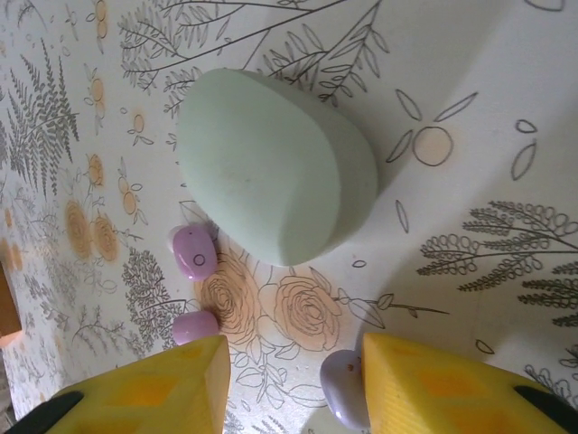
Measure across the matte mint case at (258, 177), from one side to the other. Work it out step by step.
Actual size ≈ 4.2 cm
Opposite edges: (218, 226), (320, 102)
Size in pixels = sqrt((320 - 218)^2 + (226 - 102)^2) = 161 px
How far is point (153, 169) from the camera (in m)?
0.160
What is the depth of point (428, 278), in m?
0.088
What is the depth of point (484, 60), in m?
0.073
